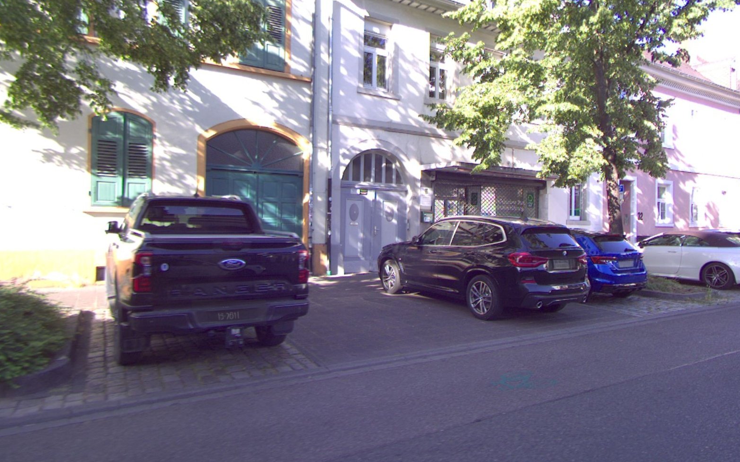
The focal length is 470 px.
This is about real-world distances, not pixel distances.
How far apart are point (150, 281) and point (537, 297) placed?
18.0 feet

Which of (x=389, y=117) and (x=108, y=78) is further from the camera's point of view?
(x=389, y=117)

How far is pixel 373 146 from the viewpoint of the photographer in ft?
46.3

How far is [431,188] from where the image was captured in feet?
48.5

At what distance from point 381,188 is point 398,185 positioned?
63cm

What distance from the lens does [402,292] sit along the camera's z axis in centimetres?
977

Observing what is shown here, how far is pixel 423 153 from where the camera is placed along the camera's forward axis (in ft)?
48.3

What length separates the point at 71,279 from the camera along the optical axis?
33.0ft

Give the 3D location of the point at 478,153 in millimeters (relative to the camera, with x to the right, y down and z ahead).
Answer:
(3061, -2114, 13144)

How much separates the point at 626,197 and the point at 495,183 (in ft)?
27.2

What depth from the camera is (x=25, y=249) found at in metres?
9.68

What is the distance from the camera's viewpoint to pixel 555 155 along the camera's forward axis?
9.88m

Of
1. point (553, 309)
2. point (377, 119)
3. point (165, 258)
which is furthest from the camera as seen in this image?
point (377, 119)

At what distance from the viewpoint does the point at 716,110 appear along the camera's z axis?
2445 cm

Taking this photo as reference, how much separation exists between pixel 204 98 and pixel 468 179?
340 inches

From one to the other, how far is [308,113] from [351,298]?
5893mm

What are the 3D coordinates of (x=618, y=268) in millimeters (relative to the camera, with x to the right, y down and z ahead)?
(5029, 730, 9425)

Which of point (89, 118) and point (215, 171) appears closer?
point (89, 118)

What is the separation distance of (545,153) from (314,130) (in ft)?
20.1

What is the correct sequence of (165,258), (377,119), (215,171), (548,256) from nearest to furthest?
(165,258) < (548,256) < (215,171) < (377,119)

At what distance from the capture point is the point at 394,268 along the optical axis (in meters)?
9.94

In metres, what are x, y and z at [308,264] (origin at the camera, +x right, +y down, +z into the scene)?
(-0.67, 0.36, 5.15)

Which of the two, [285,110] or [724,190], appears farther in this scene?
[724,190]
